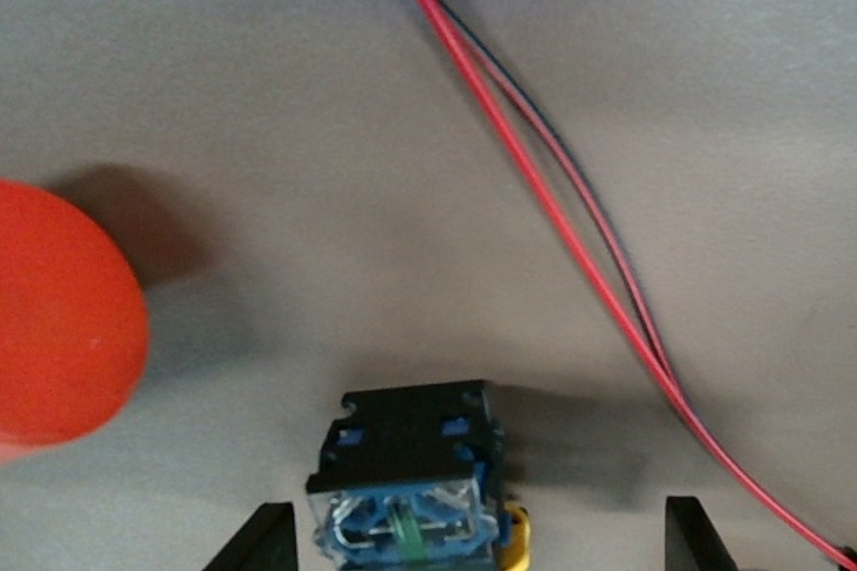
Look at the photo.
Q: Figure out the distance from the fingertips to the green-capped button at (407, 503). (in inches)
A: 1.8 inches.
